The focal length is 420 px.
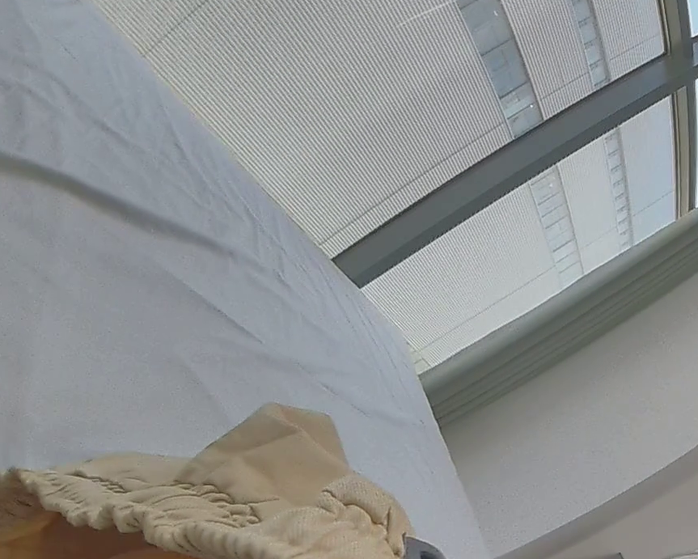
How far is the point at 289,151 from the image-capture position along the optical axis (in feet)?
4.470

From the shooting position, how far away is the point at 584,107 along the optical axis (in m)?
1.431

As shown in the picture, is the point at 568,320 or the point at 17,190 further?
the point at 568,320

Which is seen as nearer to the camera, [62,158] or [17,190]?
[17,190]

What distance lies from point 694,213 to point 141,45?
7.847ft

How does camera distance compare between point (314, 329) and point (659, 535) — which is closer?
point (314, 329)

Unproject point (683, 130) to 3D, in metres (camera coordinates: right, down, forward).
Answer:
(1.516, -0.732, 1.546)

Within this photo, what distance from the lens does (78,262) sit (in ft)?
1.364

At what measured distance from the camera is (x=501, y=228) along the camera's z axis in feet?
5.387

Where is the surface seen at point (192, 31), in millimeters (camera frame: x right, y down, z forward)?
(-436, -688, 1051)

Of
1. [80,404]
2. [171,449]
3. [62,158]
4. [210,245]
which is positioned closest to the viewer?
[80,404]

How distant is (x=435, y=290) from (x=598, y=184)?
0.858m

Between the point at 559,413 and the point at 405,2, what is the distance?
1917 mm

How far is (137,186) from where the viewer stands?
0.612 metres

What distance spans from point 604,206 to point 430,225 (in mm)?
898

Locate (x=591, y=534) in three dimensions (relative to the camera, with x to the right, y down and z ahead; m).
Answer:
(1.396, 1.454, 1.911)

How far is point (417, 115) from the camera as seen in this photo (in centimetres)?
138.8

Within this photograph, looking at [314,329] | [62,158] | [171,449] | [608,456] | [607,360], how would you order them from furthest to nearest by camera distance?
[607,360] > [608,456] > [314,329] > [62,158] > [171,449]

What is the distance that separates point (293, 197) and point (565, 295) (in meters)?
1.312

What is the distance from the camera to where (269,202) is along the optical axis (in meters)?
1.235

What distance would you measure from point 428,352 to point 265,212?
1150 millimetres

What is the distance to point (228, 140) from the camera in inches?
50.33

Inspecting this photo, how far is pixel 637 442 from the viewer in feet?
5.343
